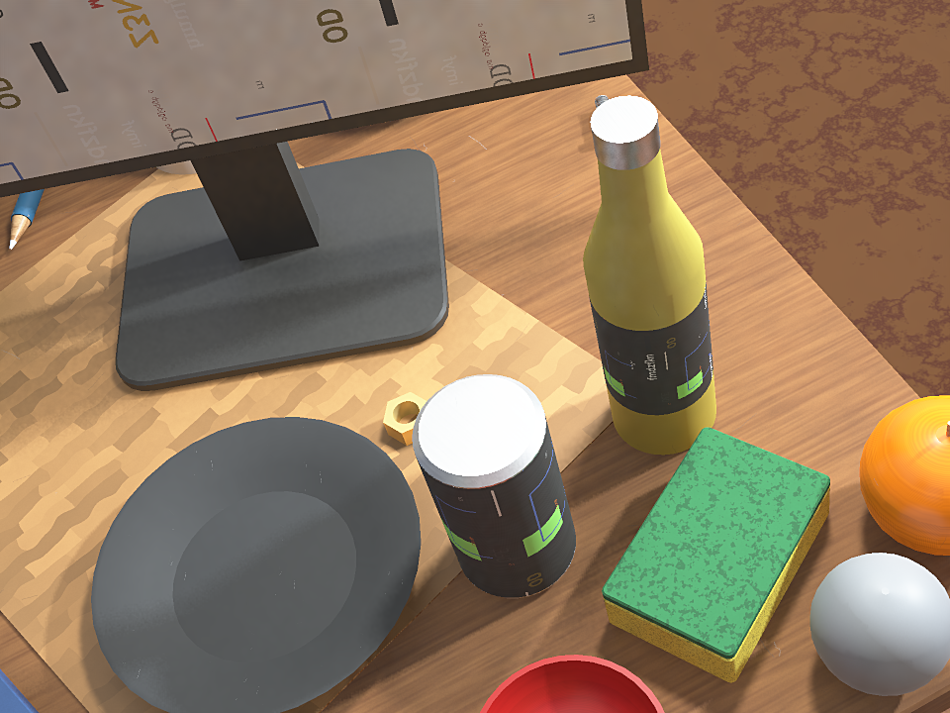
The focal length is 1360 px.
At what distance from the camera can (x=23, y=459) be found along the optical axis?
0.858 m

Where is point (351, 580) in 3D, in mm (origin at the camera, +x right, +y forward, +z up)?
(-68, 756, -124)

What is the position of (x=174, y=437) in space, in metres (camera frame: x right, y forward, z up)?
(-0.186, 0.846, -0.050)

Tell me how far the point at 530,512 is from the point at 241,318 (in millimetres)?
294

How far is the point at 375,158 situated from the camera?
0.948 m

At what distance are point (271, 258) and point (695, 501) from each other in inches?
13.71

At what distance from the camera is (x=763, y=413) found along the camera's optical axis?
77.8cm

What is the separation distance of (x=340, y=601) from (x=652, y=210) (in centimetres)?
28.0

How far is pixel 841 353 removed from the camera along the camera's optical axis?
2.600 ft

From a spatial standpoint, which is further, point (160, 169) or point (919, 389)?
point (919, 389)

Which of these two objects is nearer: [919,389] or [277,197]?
[277,197]

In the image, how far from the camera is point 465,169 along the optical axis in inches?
37.06

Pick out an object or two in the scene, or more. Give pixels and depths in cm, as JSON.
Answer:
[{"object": "nut", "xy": [399, 412], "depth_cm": 81.7}, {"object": "monitor", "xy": [235, 131], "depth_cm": 81.0}]

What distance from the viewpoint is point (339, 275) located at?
88.8 centimetres

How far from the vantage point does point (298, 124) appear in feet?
2.656

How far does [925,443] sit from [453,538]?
9.41 inches

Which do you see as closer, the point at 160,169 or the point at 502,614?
the point at 502,614

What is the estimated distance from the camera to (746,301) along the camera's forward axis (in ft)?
2.716
